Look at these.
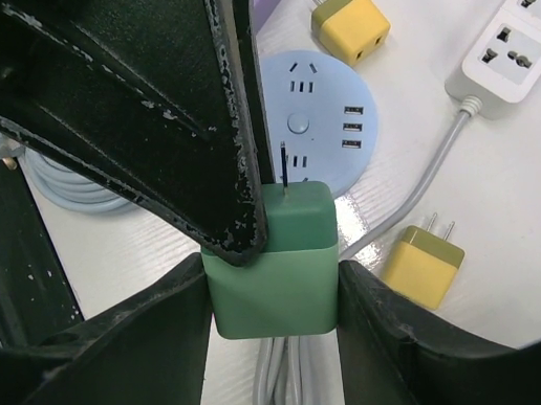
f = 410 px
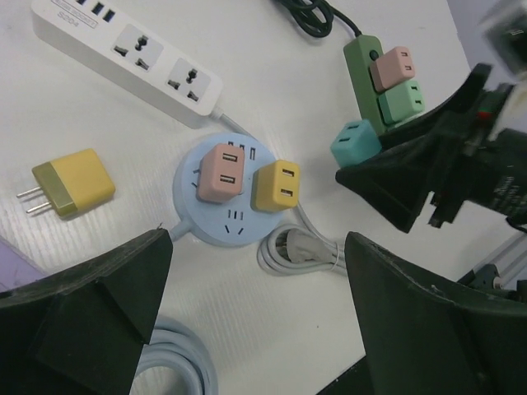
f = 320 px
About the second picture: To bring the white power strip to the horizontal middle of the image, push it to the right.
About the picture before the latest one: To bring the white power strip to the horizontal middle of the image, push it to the left.
